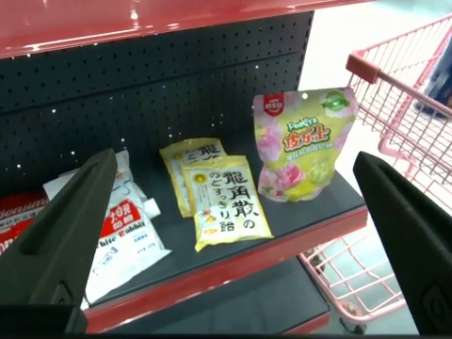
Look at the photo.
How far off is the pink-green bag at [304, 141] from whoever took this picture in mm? 517
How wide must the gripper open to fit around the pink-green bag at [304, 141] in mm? 157
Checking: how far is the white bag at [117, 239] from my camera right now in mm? 491
